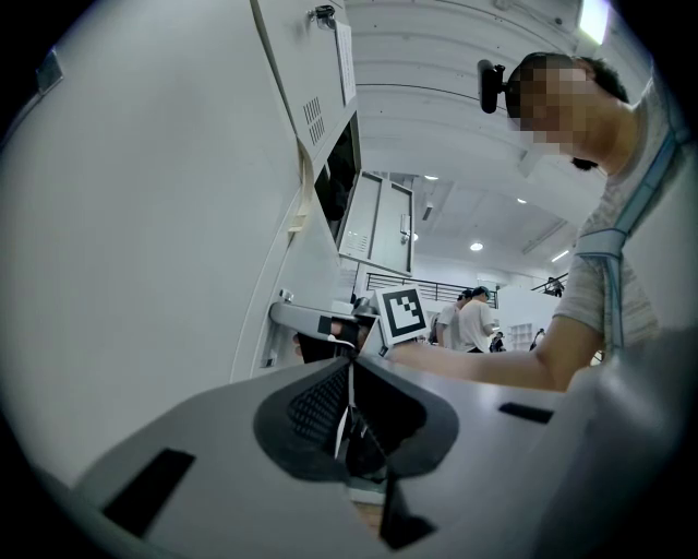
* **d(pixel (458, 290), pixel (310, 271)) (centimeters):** 658.9
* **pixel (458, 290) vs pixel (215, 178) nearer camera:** pixel (215, 178)
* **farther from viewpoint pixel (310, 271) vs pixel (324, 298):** pixel (324, 298)
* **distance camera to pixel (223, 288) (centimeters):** 11.8
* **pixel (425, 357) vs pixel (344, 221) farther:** pixel (344, 221)
